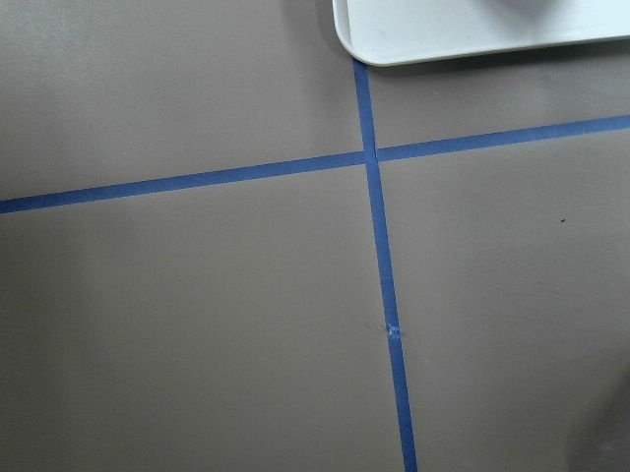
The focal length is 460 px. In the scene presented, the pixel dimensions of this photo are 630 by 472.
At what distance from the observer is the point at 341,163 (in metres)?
0.35

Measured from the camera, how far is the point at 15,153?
1.152 ft

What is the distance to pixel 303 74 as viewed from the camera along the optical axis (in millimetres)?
343

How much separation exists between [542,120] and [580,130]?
29 millimetres

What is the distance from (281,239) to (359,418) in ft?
0.50

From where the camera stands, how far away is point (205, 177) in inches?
13.73

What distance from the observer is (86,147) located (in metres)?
0.35

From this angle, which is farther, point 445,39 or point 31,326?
point 31,326

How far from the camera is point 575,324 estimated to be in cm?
34.8

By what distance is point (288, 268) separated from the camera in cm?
35.0

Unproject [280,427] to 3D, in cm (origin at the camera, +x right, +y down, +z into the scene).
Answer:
(-2.8, 14.7, 35.7)

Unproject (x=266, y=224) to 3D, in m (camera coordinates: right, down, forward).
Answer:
(-0.038, -0.011, 0.349)

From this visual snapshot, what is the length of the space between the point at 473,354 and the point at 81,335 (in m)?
0.30

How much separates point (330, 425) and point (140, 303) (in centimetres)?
17.5

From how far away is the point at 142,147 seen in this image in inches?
13.72

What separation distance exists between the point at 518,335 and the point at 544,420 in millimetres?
70

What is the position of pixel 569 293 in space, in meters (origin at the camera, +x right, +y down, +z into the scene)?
(0.192, 0.042, 0.347)

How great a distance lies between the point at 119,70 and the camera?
0.35 metres

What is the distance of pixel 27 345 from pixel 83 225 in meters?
0.11
